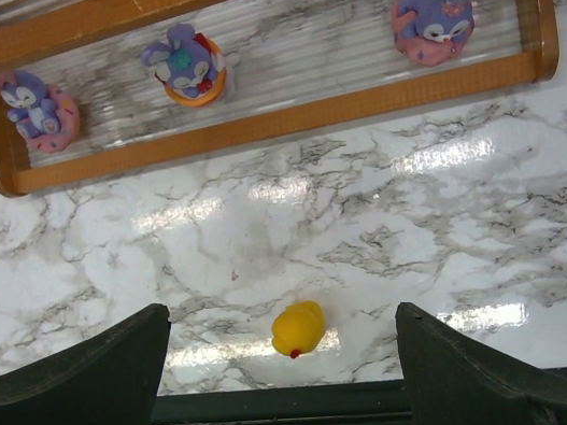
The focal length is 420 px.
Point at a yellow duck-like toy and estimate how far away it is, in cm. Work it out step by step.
Location: (298, 329)
Opposite edges: (273, 340), (323, 318)
Size in the image = √((323 - 273)² + (340 - 318)²) = 55 px
True size ≈ 4.6 cm
Depth = focal length × true size / size in the image = 420 × 4.6 / 55 = 35.1 cm
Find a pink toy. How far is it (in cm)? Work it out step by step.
Location: (431, 28)
Opposite edges: (393, 31), (472, 31)
Size in the image = 472 - 393 = 79 px
True size ≈ 5.4 cm
Depth = focal length × true size / size in the image = 420 × 5.4 / 79 = 28.7 cm
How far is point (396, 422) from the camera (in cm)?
37.2
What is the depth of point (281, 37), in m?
0.364
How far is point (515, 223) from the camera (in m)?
0.333
